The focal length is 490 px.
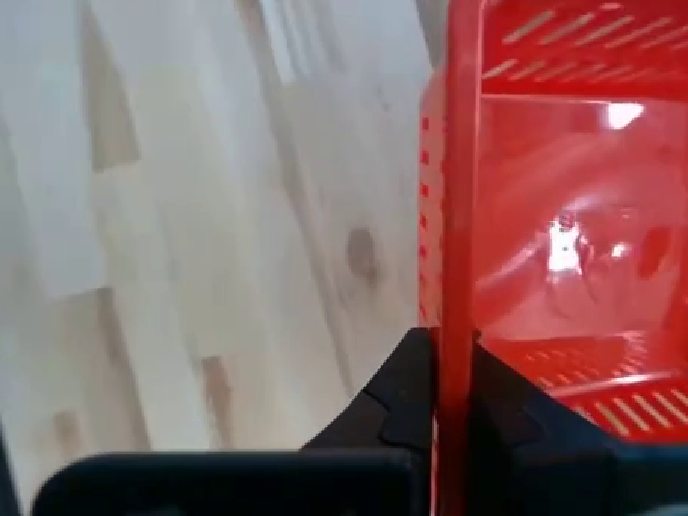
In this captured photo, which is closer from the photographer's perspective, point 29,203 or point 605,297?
point 605,297

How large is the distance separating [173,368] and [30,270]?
4.27 inches

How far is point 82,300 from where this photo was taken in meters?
0.313

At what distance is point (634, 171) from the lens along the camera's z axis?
0.189 meters

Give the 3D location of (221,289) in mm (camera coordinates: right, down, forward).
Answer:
(-72, 19, 299)

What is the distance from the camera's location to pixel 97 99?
31.1 cm

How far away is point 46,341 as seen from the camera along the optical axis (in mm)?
317

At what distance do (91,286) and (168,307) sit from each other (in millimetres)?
51

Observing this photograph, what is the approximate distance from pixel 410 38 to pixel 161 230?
0.609 feet

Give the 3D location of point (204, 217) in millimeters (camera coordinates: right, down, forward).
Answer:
(-82, -24, 300)

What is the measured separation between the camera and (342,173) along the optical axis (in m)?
0.286

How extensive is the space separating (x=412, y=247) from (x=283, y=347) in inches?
3.78

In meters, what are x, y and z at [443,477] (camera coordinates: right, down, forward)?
(0.017, 0.036, 0.079)

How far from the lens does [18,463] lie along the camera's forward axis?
0.321 metres

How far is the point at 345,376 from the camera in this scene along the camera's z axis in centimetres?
28.7

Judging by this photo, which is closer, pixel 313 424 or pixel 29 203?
pixel 313 424

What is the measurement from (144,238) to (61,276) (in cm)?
5.9

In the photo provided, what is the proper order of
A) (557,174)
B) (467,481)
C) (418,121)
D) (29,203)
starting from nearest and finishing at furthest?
(467,481) < (557,174) < (418,121) < (29,203)

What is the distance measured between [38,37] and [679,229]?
373mm

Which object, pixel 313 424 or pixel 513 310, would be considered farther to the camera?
pixel 313 424

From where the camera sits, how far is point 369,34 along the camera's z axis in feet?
0.929

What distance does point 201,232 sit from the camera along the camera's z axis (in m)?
0.300

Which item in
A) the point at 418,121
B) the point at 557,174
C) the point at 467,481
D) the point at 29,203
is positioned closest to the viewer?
the point at 467,481
